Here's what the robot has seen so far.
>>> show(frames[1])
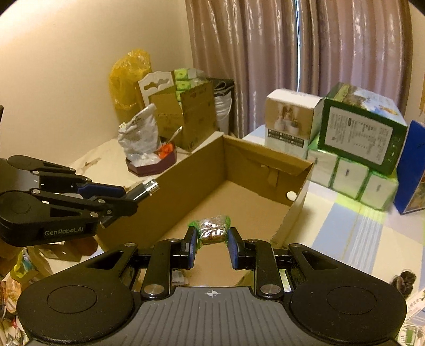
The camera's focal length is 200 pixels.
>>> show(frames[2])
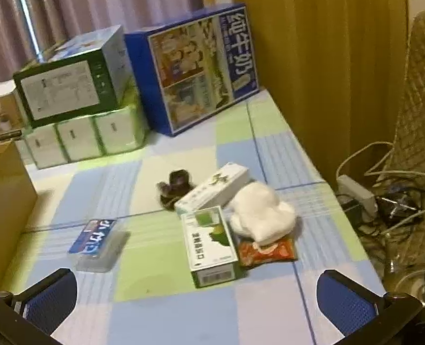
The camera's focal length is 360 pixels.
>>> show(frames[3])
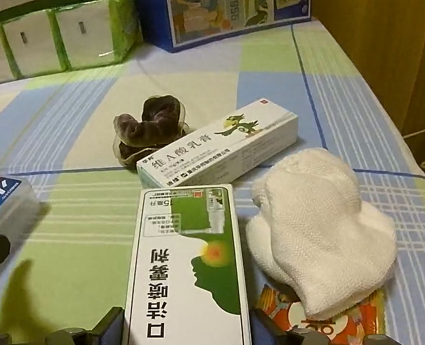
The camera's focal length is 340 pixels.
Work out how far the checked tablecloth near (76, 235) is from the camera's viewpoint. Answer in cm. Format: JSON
{"answer_cm": 22.2}
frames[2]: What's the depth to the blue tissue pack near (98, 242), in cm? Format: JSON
{"answer_cm": 48.1}
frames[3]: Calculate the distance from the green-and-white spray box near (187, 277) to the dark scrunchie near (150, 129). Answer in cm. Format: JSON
{"answer_cm": 13.3}
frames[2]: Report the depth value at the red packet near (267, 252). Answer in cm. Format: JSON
{"answer_cm": 43.7}
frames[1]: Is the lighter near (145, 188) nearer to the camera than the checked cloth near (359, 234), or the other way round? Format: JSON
{"answer": "lighter"}
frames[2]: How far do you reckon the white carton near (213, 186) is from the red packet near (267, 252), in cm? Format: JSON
{"answer_cm": 15.6}
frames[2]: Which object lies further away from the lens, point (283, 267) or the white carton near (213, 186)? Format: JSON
{"answer": "white carton near (213, 186)"}
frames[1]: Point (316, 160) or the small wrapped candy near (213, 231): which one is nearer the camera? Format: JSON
{"answer": "small wrapped candy near (213, 231)"}
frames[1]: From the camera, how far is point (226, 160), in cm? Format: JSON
{"answer_cm": 47.4}
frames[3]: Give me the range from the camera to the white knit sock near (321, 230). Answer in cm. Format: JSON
{"answer_cm": 16.5}
